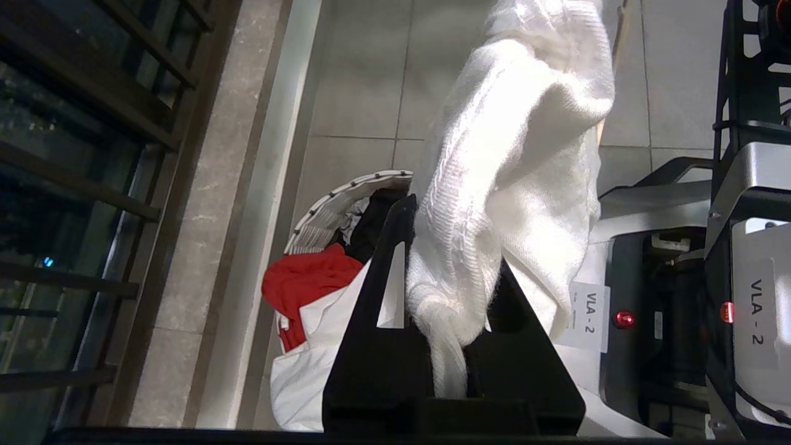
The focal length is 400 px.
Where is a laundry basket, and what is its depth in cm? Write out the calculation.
Location: (336, 206)
Edge pixels: (283, 251), (394, 170)
Size in pixels = √((394 - 283)² + (251 - 170)²) = 137 px
Real size ≈ 21.0 cm
Distance = focal length × real size / size in pixels = 400 × 21.0 / 137 = 61.3 cm
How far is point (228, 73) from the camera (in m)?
0.803
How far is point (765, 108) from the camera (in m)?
0.436
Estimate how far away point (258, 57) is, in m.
0.806
